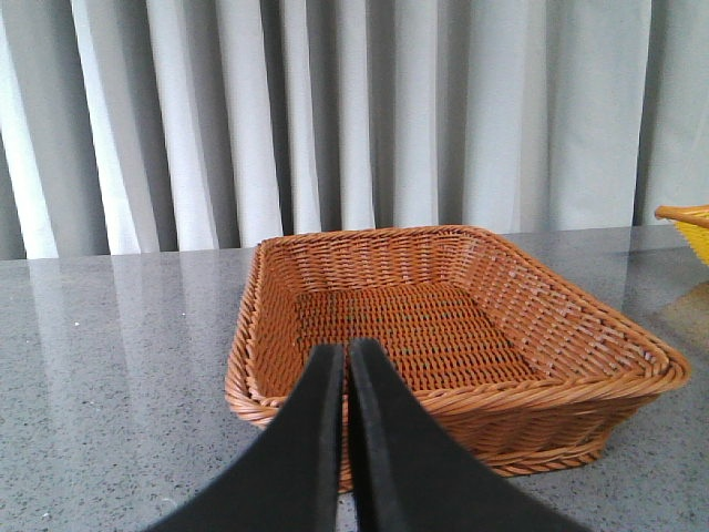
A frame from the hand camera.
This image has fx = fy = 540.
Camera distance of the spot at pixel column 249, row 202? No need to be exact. 74 centimetres
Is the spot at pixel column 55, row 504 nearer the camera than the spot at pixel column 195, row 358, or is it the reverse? the spot at pixel column 55, row 504
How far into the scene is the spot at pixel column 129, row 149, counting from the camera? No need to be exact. 70 centimetres
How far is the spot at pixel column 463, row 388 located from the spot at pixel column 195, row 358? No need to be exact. 26 centimetres
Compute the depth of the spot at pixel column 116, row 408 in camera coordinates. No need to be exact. 38 centimetres
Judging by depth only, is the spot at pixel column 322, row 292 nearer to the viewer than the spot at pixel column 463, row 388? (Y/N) N
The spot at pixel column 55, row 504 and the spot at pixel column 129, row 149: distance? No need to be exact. 50 centimetres
